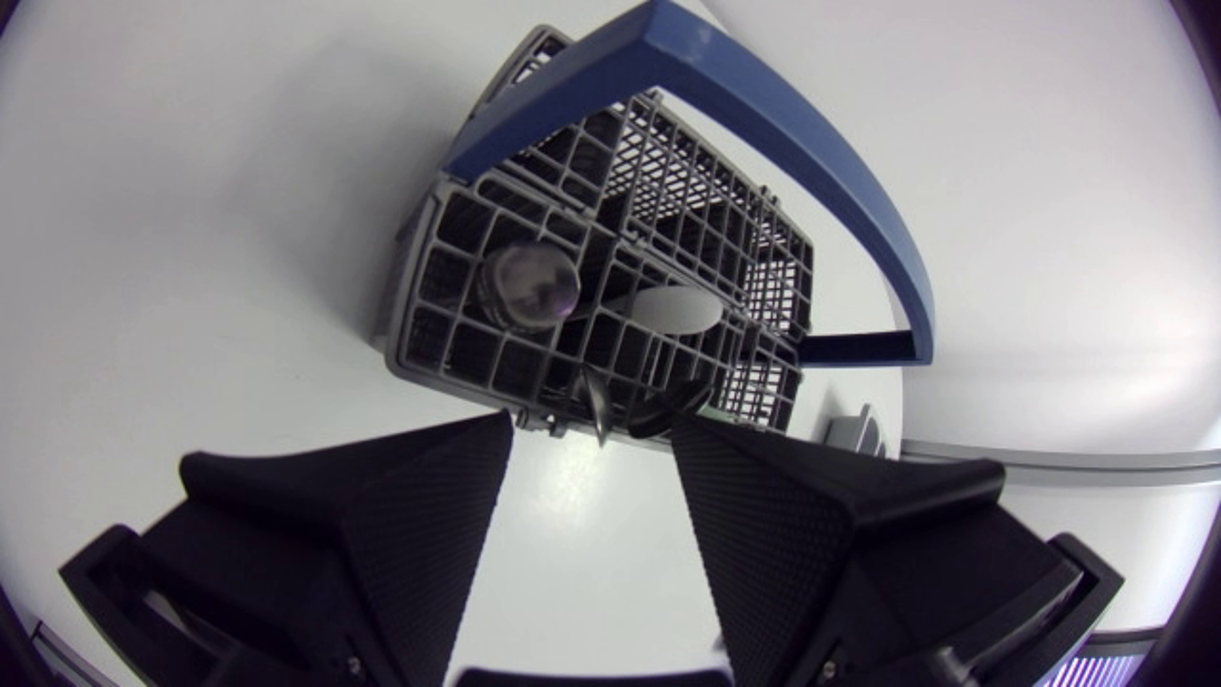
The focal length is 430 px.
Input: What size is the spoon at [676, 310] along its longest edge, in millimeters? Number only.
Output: 43
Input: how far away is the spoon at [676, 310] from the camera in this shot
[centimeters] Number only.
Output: 15.3
